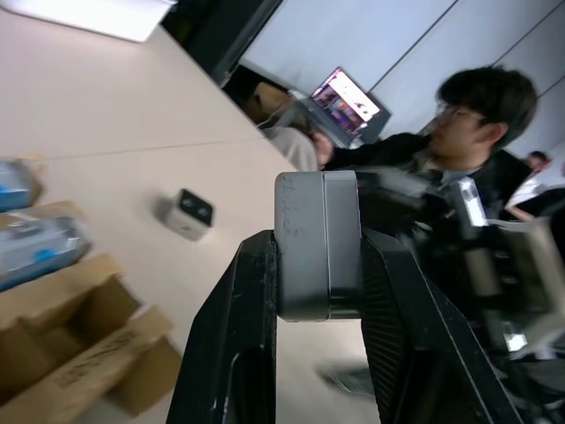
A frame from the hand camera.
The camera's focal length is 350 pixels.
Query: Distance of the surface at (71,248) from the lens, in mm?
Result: About 189 mm.
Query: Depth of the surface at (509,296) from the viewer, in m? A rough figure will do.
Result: About 0.14 m.
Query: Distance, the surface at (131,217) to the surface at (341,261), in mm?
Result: About 258 mm.
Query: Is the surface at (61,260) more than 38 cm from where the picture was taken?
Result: No.
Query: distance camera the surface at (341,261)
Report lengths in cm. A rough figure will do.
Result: About 9 cm.
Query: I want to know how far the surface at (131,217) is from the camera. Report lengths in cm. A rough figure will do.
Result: About 30 cm.
